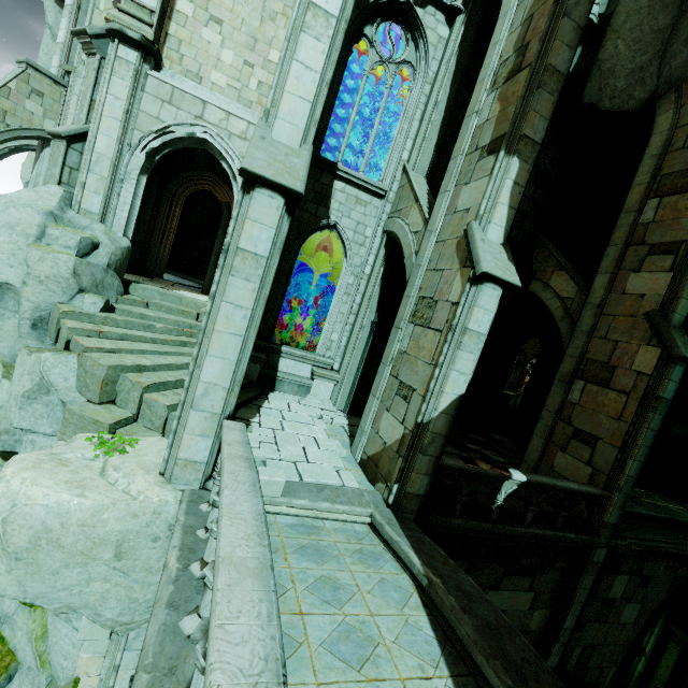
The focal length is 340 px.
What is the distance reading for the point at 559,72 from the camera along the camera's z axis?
20.9 feet

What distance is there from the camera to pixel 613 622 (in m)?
9.89

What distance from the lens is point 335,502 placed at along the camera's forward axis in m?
6.51

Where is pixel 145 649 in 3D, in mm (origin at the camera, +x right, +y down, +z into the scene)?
(-1582, 2440, 2744)

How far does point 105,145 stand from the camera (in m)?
8.85

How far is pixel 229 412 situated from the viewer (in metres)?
5.64

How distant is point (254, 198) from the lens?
4.97 metres

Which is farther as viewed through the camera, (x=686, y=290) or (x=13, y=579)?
(x=686, y=290)

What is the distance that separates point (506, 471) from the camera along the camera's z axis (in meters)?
7.41

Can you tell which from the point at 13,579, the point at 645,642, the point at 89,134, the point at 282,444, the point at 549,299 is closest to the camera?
the point at 13,579

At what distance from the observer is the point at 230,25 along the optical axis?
9.59 meters

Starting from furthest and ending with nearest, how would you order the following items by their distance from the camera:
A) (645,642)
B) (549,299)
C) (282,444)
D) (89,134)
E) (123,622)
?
(645,642), (549,299), (89,134), (282,444), (123,622)

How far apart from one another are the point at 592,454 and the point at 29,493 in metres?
11.7

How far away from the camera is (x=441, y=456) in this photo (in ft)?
23.0

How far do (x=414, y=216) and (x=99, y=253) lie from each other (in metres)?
8.53

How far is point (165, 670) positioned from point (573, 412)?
1087 cm

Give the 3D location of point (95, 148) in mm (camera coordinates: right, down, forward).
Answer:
(-6364, -4989, 8797)

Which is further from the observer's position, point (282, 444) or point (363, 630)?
point (282, 444)

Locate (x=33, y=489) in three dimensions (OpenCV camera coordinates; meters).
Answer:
(-4.03, 1.89, 4.47)

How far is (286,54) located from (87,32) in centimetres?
721

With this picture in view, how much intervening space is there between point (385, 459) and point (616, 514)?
20.6 feet

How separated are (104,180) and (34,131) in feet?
28.2
